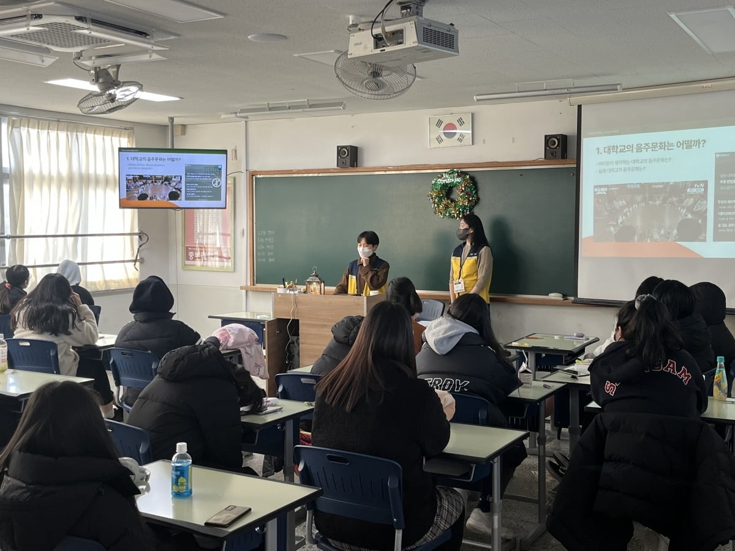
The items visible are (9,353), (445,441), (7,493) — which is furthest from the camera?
(9,353)

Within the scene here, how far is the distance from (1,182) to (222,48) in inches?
159

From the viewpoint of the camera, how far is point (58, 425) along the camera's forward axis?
6.69 ft

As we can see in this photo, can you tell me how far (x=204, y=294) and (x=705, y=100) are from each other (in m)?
6.29

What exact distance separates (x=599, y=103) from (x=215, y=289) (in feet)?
17.2

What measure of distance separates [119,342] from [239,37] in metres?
2.14

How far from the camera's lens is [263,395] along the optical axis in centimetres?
367

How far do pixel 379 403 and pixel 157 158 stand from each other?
6040 mm

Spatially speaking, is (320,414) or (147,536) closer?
(147,536)

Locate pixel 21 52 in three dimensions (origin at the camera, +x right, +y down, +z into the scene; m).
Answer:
(-2.41, -1.55, 5.39)

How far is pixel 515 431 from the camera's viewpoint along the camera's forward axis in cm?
338

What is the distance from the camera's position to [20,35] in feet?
14.0

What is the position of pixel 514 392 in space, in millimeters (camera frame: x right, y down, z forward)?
(770, 613, 4047)

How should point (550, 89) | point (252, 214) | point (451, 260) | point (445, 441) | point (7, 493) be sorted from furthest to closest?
point (252, 214) > point (451, 260) > point (550, 89) > point (445, 441) > point (7, 493)

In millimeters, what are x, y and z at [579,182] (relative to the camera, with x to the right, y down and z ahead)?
(1962, -866, 7176)

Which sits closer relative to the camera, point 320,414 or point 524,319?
point 320,414

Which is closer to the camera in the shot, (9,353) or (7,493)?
(7,493)

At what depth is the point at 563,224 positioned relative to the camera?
7.44 metres

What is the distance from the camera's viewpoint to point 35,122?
333 inches

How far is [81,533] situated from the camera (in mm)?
2057

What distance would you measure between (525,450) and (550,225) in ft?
12.6

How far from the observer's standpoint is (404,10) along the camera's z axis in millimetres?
4176

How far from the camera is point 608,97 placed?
6.92m
